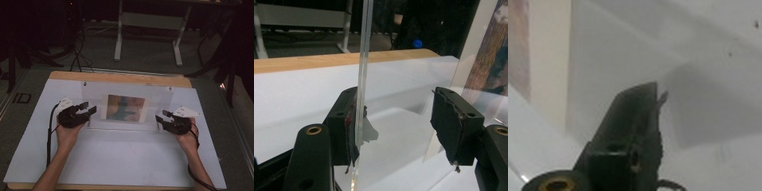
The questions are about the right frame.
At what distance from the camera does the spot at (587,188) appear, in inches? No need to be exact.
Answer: 3
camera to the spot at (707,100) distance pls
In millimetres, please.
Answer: 87
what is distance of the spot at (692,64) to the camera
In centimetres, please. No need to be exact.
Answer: 9
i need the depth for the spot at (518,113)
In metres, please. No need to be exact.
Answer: 0.24
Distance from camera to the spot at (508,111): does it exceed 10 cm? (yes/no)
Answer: yes
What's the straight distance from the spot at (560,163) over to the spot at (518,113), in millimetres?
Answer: 45
